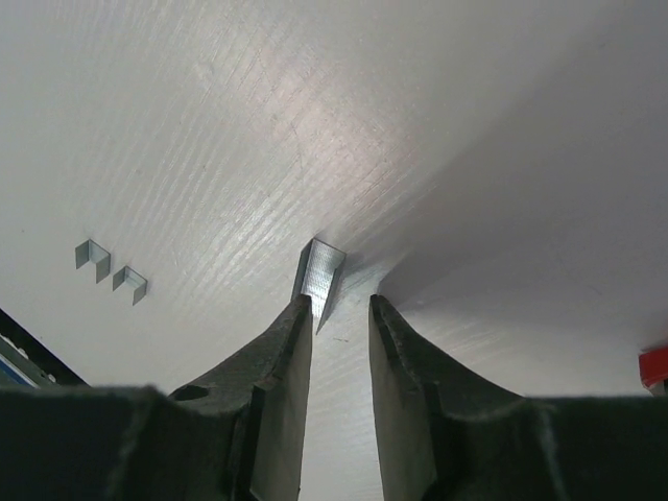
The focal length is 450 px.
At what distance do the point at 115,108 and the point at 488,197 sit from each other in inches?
4.92

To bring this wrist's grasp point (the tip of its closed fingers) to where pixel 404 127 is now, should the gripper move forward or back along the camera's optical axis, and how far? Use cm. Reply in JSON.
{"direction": "back", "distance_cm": 3.9}

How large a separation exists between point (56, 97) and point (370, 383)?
15.8cm

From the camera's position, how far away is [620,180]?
94 millimetres

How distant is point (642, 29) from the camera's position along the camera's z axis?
79 mm

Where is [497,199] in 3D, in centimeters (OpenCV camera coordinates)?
(4.0, -1.2, 11.0)

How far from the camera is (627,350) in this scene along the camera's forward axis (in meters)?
0.12

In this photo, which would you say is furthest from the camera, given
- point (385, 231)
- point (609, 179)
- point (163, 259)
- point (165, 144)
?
point (163, 259)

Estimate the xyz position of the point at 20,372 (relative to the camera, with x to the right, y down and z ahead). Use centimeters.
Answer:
(-26.7, 10.4, 38.6)

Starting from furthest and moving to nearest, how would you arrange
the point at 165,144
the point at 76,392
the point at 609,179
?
1. the point at 165,144
2. the point at 609,179
3. the point at 76,392

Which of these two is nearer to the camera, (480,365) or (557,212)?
(557,212)

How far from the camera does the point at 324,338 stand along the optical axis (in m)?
0.17

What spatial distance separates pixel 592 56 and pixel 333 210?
7.5cm

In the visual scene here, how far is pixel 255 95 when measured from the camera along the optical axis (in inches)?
4.90

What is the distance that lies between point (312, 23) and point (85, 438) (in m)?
0.10

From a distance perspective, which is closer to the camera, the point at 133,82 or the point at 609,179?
the point at 609,179

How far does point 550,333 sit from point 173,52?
0.13 m

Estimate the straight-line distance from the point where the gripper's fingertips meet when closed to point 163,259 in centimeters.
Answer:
8.7

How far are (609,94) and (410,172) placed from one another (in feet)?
0.15

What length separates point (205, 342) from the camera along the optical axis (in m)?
0.22

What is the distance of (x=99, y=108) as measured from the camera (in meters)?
0.16

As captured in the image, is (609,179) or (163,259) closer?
(609,179)

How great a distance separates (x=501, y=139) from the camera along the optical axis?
101 millimetres

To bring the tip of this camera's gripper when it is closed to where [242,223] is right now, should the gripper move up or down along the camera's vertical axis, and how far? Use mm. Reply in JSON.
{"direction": "up", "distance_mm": 26}

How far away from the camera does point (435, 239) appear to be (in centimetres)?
12.4

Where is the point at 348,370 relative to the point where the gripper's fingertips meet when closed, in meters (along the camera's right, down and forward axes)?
(0.004, 0.030, 0.028)

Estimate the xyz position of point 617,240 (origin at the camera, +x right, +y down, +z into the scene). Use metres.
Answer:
(0.066, -0.002, 0.102)
